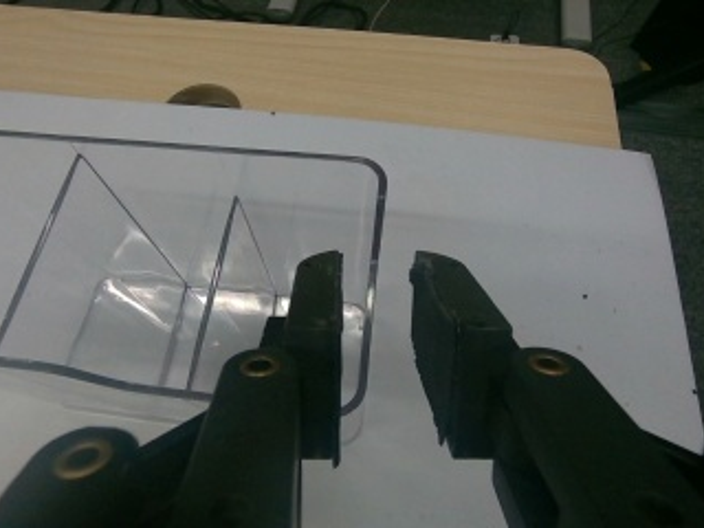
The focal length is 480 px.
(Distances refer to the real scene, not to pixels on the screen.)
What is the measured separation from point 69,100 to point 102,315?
0.139 m

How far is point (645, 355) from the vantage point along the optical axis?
0.664 feet

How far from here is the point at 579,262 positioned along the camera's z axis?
221 mm

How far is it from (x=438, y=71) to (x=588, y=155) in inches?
4.24

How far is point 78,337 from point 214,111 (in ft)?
0.448

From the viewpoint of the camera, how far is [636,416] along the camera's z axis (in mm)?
192

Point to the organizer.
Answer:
[135, 251]

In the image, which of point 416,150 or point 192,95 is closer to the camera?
point 416,150

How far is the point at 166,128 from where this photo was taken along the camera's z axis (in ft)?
0.840

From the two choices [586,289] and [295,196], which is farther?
[586,289]

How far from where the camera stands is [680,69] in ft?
3.034

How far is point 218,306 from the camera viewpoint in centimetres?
21.2

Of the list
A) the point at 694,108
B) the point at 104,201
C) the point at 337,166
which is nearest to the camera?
the point at 337,166

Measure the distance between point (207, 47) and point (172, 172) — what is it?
0.219 m

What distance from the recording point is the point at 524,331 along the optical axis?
0.680ft

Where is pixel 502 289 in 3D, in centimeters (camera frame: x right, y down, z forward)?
(6.7, 1.1, 21.5)

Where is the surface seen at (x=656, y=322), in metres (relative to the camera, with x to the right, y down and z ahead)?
(0.131, 0.025, 0.209)

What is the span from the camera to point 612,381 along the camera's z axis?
198 millimetres
